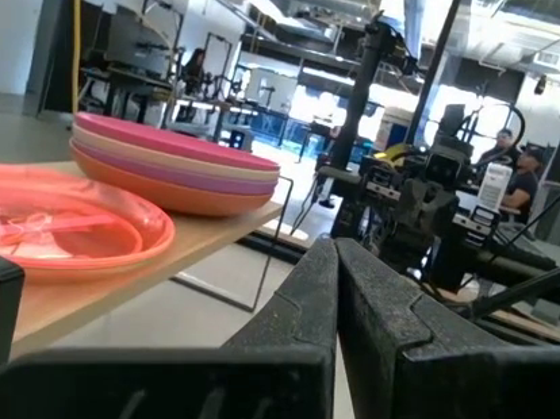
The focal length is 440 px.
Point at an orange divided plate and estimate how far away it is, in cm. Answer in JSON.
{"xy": [179, 199], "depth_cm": 34.8}
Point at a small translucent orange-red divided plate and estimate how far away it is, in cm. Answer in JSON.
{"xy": [53, 219], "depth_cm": 27.4}
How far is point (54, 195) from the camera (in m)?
0.300
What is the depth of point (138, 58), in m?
3.957
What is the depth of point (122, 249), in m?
0.263
